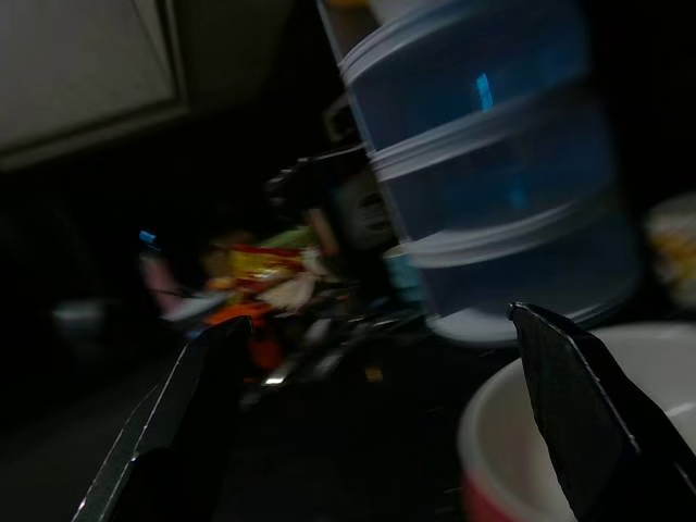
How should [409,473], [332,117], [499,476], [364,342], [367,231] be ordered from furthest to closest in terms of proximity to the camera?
[332,117] → [367,231] → [364,342] → [409,473] → [499,476]

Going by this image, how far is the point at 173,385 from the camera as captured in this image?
0.245 feet

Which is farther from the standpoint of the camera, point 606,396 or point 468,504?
point 468,504

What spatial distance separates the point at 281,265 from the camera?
3.567 ft

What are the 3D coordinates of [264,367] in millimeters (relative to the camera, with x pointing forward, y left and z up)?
(603, 112, -160)

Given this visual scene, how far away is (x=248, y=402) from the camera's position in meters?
0.535

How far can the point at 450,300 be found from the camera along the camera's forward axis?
20.24 inches

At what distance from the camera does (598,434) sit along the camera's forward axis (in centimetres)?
7.1

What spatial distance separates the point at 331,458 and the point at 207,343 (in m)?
0.307

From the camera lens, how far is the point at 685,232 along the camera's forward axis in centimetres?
35.2

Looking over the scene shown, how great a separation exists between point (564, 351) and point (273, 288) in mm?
989

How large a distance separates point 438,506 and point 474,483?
45mm

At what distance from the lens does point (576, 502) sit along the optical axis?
7.8 centimetres

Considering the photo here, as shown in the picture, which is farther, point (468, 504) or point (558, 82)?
point (558, 82)

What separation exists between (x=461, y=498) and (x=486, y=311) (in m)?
0.248

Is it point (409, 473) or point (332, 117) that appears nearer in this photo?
point (409, 473)

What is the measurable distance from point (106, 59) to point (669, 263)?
1.113 m

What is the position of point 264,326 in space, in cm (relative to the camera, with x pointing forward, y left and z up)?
(60.7, 11.3, -10.5)

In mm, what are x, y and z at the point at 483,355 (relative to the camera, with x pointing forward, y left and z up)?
(430, -134, -103)

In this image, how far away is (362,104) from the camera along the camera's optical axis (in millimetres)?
495

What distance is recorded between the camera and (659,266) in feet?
1.273

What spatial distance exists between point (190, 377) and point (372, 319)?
564mm

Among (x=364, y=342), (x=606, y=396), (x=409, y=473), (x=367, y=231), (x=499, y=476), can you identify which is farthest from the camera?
(x=367, y=231)
